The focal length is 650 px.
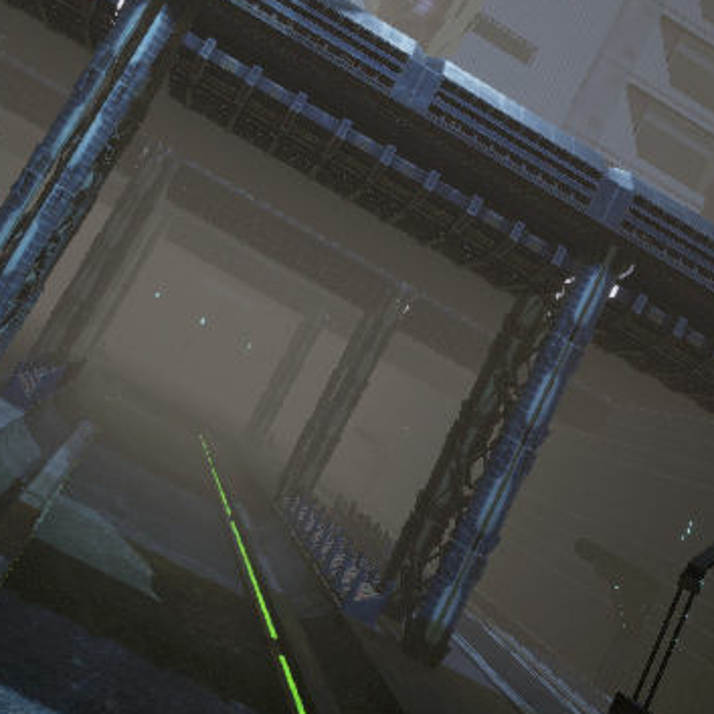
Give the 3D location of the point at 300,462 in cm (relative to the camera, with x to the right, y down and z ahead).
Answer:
(-303, 505, 3286)

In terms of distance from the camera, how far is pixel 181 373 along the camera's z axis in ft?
238

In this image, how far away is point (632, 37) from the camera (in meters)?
48.1

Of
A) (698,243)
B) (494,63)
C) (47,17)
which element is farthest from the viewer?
(494,63)

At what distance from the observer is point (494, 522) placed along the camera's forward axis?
707 inches

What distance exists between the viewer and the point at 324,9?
50.9 ft

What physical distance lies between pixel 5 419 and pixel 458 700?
13236 mm

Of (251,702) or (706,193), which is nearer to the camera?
(251,702)

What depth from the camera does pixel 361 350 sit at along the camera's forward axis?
32529 mm

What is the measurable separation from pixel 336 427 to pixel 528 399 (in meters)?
15.3

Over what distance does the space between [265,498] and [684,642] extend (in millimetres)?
16380

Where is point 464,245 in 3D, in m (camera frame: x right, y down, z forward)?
(2.82, -3.15, 18.31)

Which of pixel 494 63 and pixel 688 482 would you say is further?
pixel 494 63

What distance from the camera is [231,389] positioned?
74.3 metres

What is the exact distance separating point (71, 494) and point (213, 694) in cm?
812

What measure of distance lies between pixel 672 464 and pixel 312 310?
24832 millimetres

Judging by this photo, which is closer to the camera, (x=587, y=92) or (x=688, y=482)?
(x=688, y=482)

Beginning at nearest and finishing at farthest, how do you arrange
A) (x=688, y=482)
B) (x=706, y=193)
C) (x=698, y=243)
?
(x=698, y=243) < (x=688, y=482) < (x=706, y=193)

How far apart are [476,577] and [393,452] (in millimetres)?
39847

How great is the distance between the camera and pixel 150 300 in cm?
7095

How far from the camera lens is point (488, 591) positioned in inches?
1524

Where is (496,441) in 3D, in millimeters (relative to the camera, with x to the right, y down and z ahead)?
(3445, 2080, 18054)

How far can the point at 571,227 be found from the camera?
59.2 ft
